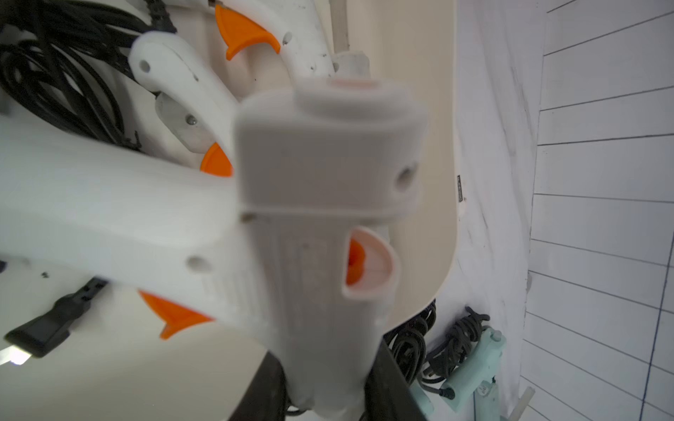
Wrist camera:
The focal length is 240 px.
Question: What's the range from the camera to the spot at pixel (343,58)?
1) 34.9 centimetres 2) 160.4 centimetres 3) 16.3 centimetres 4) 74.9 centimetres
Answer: 3

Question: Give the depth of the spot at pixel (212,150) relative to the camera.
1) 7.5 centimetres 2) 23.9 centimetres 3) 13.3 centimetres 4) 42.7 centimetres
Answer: 3

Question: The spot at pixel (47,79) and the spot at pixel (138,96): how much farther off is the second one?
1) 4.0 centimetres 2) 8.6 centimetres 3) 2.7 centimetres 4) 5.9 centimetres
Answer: 3

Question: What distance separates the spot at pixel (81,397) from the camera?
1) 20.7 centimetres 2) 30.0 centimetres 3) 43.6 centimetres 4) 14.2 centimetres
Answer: 4

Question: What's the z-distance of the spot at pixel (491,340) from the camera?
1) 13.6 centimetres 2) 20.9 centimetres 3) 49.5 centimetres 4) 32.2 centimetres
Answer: 4

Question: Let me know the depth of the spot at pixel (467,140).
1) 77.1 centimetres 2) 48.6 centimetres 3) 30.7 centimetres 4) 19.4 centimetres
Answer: 3

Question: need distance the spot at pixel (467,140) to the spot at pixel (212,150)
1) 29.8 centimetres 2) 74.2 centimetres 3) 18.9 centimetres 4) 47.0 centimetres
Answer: 1

